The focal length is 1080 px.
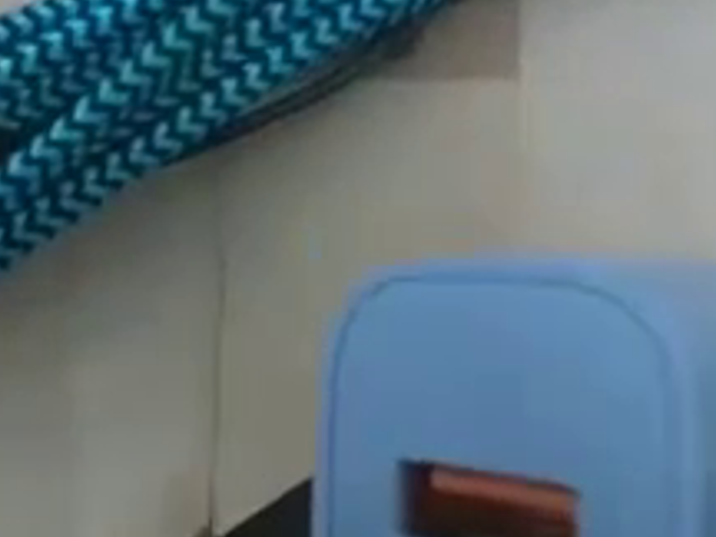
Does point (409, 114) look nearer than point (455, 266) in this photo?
No

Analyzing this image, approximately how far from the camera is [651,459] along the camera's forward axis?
6.3cm

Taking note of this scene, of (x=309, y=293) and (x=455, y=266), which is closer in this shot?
(x=455, y=266)

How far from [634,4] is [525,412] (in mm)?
52

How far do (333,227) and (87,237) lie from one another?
24 millimetres

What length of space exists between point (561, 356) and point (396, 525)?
16mm

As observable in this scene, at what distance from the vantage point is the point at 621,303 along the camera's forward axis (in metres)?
0.064

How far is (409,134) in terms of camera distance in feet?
0.348

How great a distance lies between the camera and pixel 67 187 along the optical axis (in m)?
0.103

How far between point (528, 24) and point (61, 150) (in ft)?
0.148

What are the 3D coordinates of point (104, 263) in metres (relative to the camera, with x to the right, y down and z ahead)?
(-0.025, 0.000, 0.112)

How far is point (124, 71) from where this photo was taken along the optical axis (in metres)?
0.102

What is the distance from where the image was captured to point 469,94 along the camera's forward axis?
0.105 metres

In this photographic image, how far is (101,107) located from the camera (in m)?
0.102

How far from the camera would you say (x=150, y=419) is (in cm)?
11.1

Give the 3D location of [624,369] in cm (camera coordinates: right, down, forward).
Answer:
(1.6, 0.6, 6.3)

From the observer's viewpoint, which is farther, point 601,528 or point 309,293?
point 309,293

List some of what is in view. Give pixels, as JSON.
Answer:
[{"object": "teal-green braided cable", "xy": [130, 34]}]
